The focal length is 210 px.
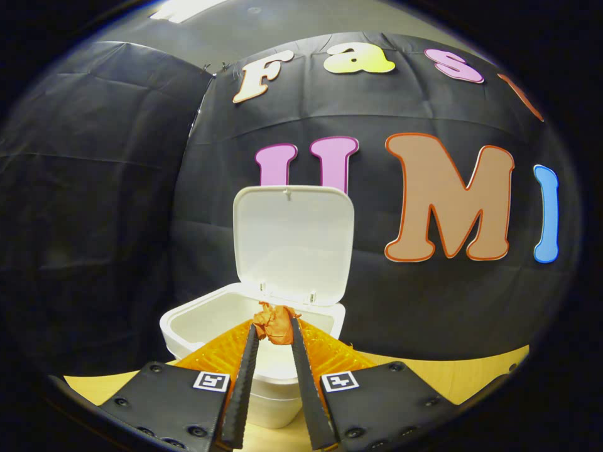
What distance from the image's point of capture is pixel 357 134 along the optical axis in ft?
1.54

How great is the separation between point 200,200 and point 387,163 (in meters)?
0.67

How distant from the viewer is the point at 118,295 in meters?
0.51

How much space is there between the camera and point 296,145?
563 mm

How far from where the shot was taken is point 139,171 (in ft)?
1.94

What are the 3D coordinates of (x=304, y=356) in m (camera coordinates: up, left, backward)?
(-0.075, -0.004, -0.086)

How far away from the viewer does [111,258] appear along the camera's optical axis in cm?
50.4

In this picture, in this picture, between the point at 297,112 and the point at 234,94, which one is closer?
the point at 297,112

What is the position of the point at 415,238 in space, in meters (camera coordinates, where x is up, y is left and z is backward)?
(-0.023, -0.254, -0.409)

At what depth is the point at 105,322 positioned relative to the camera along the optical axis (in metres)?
0.42

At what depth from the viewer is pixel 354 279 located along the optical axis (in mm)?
479

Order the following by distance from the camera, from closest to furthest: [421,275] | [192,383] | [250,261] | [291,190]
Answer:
[192,383] < [291,190] < [250,261] < [421,275]

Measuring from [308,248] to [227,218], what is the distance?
525mm

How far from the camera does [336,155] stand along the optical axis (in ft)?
1.63

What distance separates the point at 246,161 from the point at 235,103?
13.71 inches

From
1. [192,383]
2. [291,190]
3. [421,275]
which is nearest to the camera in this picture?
[192,383]

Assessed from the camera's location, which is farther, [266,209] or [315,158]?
[315,158]

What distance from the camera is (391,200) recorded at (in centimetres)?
43.8

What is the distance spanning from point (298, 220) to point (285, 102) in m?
0.55

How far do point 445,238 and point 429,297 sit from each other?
0.510 ft

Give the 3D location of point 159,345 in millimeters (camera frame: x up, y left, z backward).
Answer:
(-637, 655, -644)

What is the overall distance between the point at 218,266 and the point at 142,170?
21.35 inches

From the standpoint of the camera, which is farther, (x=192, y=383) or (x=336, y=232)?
(x=336, y=232)
